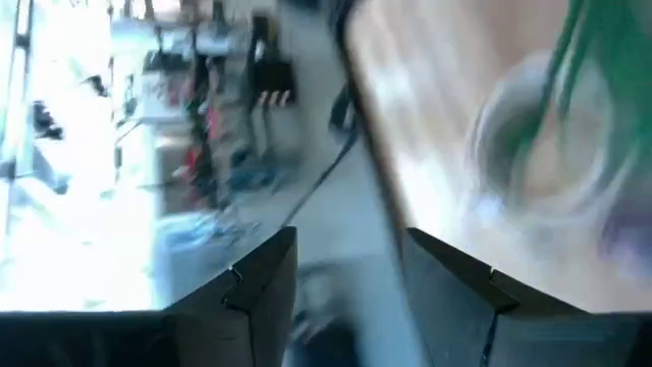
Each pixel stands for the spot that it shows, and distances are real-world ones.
the point at x=435, y=145 ↔ the point at x=54, y=129 distance: 4.19 metres
the point at x=397, y=342 to the point at x=63, y=233 straight line: 3.44 metres
the point at x=267, y=62 behind the point at x=435, y=145 (depth): 2.95 metres
deeper object, the point at x=376, y=240 vs the point at x=54, y=129: the point at x=54, y=129
the point at x=63, y=233 distance from viewpoint: 3.36 metres
the point at x=79, y=46 distance to camera: 3.46 metres
